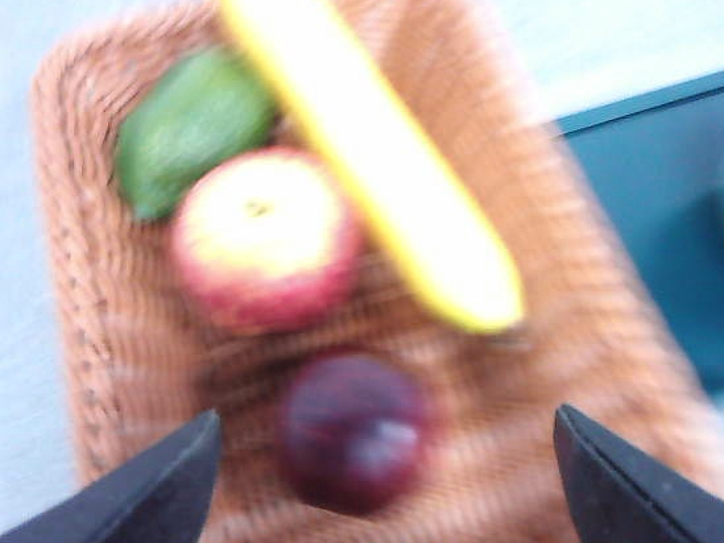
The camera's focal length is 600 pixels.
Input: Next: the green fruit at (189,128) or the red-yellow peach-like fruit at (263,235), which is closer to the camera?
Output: the red-yellow peach-like fruit
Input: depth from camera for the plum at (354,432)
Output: 188 millimeters
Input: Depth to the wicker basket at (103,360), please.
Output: 211 millimeters
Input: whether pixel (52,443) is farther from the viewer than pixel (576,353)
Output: yes
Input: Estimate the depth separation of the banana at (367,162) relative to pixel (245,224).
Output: 35 millimeters
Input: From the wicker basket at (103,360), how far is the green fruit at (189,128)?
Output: 98 millimeters
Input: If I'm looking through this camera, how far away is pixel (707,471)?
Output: 184 millimeters
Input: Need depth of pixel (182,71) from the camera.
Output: 260 millimeters
